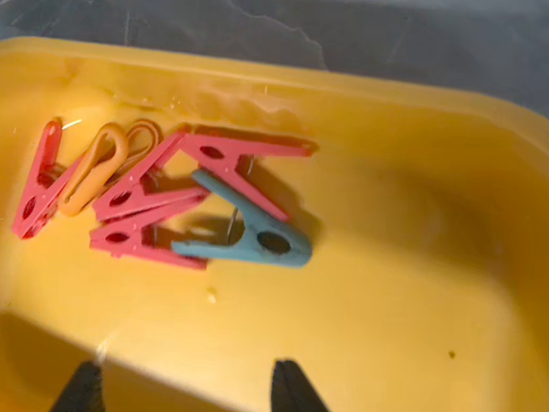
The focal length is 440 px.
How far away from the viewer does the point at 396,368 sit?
19.5 centimetres

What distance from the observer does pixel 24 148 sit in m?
0.185

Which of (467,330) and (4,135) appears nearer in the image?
(4,135)

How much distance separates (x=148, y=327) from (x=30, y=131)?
3.91 inches

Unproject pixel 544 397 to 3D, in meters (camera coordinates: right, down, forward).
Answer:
(0.081, 0.054, 0.175)

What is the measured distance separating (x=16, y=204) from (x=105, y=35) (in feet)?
0.306

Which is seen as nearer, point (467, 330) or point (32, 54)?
point (32, 54)

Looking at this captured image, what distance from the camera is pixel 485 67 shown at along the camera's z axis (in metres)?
0.200

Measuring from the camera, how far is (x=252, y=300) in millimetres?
200

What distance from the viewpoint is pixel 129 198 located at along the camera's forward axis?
0.605 ft

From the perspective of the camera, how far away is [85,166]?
0.182m

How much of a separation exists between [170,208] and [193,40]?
0.267 ft

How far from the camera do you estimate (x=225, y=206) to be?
0.196 meters

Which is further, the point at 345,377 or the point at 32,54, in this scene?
the point at 345,377

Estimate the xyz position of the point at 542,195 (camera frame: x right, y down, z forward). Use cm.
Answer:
(7.5, -0.5, 15.3)

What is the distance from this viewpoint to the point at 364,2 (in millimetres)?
204

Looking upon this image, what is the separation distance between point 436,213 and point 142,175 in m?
0.117

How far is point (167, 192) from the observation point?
0.188 metres

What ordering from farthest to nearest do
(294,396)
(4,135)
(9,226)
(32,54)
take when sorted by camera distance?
(9,226) → (4,135) → (32,54) → (294,396)

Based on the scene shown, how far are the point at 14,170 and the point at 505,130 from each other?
7.29 inches

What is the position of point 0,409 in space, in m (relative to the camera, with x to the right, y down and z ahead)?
(-0.118, 0.082, 0.183)

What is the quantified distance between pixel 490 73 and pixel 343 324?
11.1cm

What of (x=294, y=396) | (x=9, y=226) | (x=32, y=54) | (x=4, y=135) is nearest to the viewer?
(x=294, y=396)
